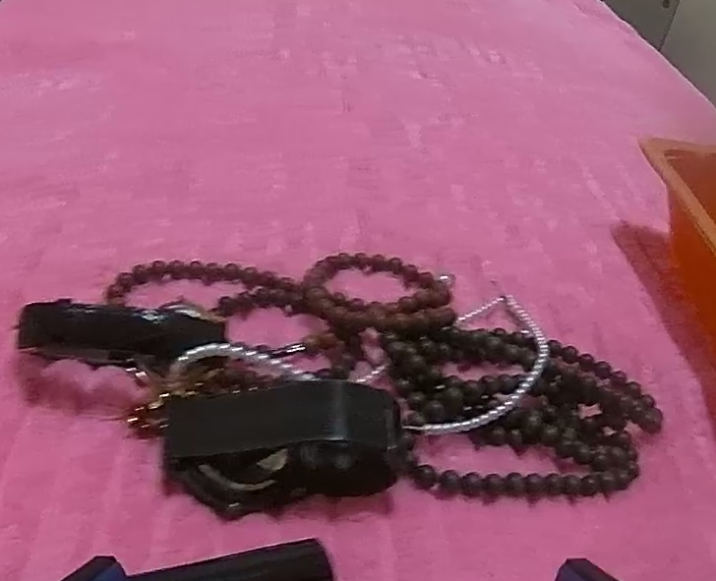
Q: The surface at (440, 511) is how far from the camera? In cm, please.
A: 22.6 cm
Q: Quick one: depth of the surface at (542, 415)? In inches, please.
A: 10.3 in
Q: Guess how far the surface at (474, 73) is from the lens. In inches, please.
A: 22.4 in
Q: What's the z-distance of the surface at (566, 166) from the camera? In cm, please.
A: 46.5 cm
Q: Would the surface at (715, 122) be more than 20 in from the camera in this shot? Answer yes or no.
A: yes
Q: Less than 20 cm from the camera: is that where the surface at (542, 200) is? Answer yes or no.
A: no
